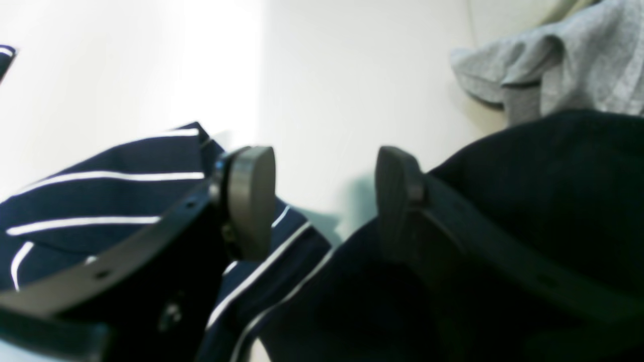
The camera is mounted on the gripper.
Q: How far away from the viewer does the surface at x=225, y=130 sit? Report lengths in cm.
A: ~19.9 cm
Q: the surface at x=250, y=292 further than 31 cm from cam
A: Nope
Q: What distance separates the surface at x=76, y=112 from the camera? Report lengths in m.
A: ~0.197 m
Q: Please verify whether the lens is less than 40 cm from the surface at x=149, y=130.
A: Yep
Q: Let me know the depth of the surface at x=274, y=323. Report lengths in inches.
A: ~6.2 in
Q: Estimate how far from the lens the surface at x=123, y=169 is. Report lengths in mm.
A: ~185 mm
